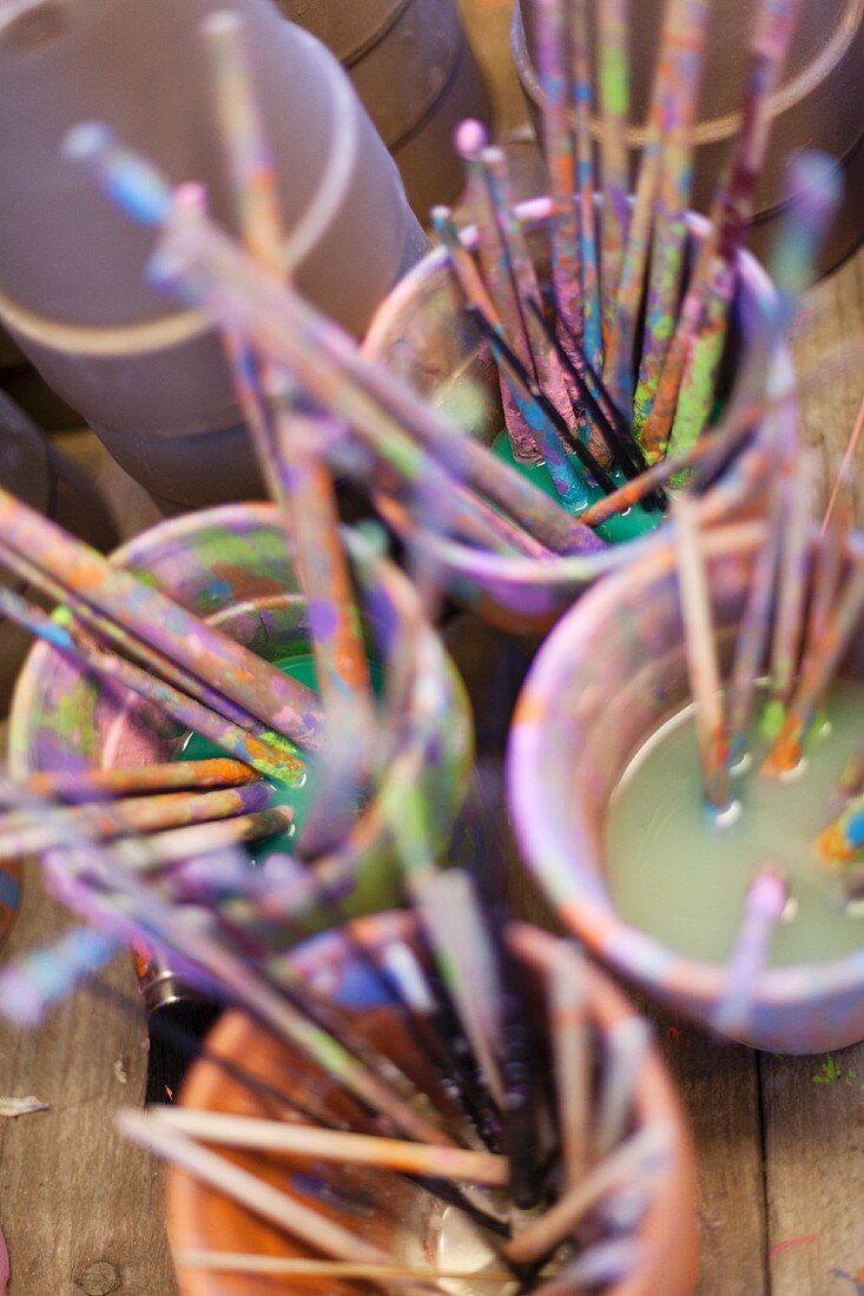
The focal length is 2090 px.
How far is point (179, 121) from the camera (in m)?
0.571
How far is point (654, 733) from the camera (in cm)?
60.2
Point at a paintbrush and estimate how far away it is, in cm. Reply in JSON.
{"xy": [299, 454], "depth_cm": 46.9}
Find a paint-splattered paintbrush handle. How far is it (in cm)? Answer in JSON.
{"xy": [353, 377], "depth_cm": 48.4}
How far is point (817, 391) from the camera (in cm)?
69.9
